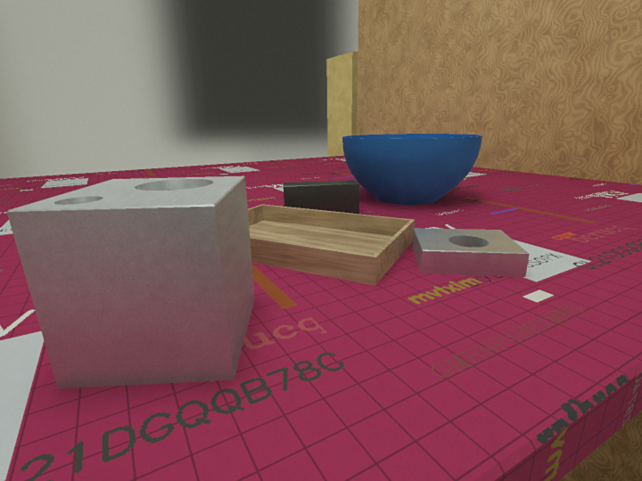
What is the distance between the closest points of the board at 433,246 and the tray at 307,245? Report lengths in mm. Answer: 3
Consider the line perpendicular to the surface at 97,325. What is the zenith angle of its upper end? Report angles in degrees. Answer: 90
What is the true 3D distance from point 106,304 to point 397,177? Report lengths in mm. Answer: 319
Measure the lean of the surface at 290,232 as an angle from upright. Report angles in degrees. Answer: 90
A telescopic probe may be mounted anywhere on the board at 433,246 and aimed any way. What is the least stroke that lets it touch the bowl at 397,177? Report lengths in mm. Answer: 121
